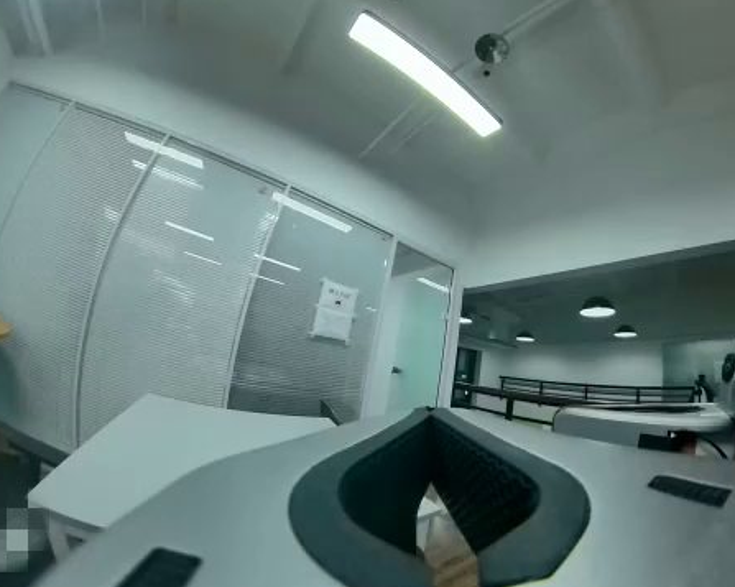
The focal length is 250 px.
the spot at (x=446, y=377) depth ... 2.60 m.
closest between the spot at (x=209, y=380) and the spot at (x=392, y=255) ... The spot at (x=209, y=380).
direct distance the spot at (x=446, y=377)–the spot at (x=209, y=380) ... 2.23 m.
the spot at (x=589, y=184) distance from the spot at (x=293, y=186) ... 2.77 m.
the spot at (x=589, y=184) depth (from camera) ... 1.69 m.
